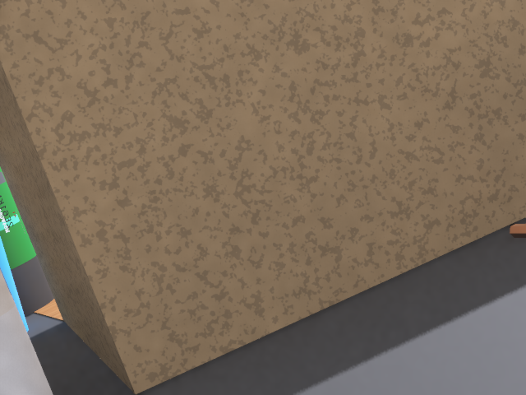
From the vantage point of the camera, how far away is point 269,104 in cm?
63.2

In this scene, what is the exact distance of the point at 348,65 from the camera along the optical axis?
64.4cm

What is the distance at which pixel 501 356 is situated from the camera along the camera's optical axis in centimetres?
47.1

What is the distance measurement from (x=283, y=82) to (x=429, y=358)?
193mm

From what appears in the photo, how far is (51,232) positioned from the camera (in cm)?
70.4

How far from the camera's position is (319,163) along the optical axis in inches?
25.24

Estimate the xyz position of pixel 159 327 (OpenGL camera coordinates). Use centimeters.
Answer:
(-5.3, -6.7, -61.9)

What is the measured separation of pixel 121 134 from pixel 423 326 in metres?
0.182

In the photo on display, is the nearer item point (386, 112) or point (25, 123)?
point (25, 123)

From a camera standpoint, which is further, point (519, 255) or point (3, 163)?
point (3, 163)

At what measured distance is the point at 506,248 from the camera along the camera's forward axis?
2.063 ft

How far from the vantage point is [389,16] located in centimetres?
65.0

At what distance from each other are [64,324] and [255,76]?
0.337m

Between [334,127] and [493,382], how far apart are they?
228mm

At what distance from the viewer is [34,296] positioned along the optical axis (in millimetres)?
996

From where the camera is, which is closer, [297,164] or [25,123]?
[25,123]

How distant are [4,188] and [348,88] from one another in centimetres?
44.4

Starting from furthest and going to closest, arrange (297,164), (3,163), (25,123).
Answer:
1. (3,163)
2. (297,164)
3. (25,123)

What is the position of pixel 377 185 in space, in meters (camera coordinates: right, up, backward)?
(0.062, 0.006, -0.651)

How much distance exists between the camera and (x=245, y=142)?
62.9 cm

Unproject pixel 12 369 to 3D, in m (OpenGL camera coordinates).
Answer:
(-0.118, -0.081, -0.566)

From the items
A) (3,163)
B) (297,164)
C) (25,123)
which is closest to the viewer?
(25,123)

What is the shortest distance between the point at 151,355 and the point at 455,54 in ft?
0.762
